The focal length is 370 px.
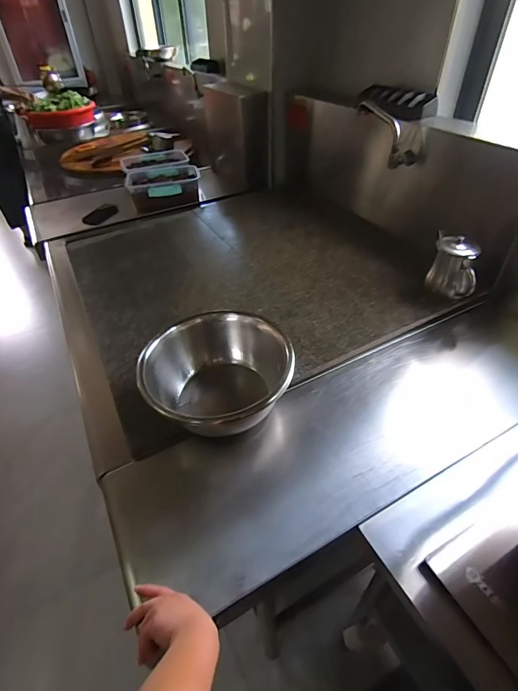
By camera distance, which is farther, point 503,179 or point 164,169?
point 164,169

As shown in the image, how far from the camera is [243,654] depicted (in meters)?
1.071

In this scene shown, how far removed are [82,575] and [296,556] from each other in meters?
0.871

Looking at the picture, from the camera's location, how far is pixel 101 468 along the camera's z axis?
2.321 feet

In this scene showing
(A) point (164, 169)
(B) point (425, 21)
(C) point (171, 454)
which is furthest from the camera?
(A) point (164, 169)

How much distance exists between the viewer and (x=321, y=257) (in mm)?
1159

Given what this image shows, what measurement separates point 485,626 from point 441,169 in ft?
3.490

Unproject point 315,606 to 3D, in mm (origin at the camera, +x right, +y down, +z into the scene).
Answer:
(173, 794, 1133)

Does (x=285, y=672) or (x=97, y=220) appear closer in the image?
(x=285, y=672)

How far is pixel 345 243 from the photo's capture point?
47.17 inches

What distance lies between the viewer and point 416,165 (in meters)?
1.105

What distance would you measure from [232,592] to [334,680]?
31.74 inches

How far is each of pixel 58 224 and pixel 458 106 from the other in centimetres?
147.9

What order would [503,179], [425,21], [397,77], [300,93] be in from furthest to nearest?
[300,93]
[397,77]
[425,21]
[503,179]

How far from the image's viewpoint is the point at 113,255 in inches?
49.67

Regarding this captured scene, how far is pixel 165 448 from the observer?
78.1 centimetres

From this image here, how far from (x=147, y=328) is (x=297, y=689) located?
3.589 ft

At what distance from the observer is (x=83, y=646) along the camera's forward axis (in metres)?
1.043

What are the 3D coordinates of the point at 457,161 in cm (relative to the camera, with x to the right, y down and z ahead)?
(54.0, -50.0, 101.2)

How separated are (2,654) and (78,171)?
2.059m

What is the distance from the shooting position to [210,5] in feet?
6.237

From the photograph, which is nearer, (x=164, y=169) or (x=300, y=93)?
(x=300, y=93)

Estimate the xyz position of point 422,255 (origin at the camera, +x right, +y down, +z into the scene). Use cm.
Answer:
(46.9, -25.7, 106.6)
